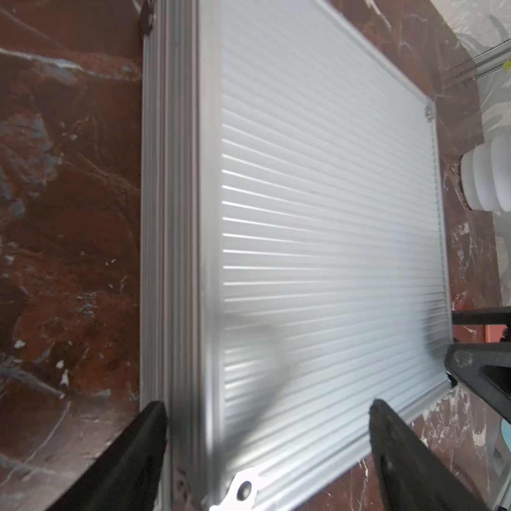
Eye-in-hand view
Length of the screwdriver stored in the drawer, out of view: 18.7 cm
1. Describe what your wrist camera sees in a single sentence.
A silvery, ridged rectangular panel with a metal frame lies on a reddish-brown marbled surface, with dark gripper fingers at the bottom of the view and a white object at the right edge.
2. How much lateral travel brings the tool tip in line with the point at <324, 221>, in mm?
right: 26 mm
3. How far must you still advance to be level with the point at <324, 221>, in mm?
57 mm
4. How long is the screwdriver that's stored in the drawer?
18.7 cm
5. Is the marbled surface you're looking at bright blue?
No, the marbled surface is reddish-brown.
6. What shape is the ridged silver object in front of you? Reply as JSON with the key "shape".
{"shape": "rectangular"}
